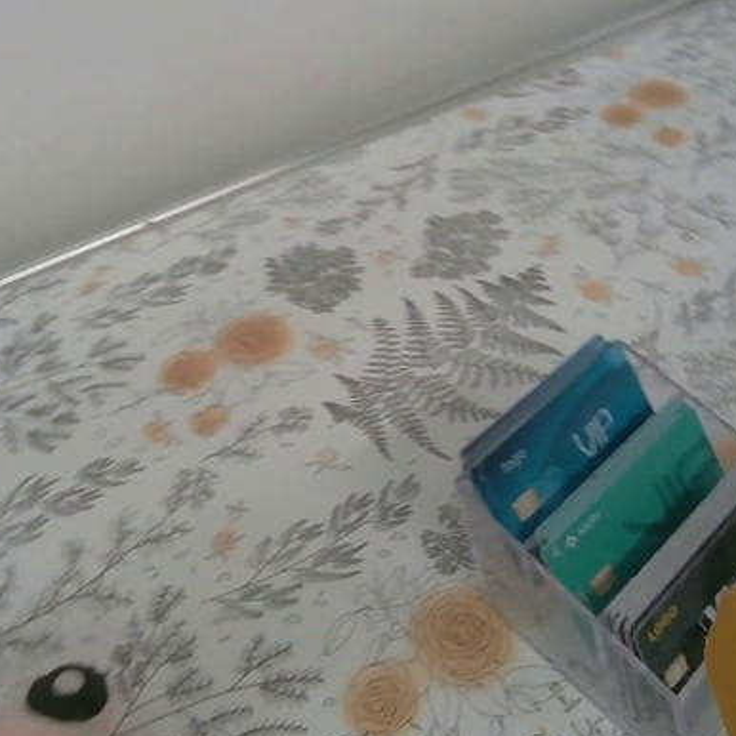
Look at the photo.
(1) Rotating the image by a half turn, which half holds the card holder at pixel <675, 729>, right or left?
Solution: left
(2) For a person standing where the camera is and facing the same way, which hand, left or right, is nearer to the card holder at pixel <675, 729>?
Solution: right
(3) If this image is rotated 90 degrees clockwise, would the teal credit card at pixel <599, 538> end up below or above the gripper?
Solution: below
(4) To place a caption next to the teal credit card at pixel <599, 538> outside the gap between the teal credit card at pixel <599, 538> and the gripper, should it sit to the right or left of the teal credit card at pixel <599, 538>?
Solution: right
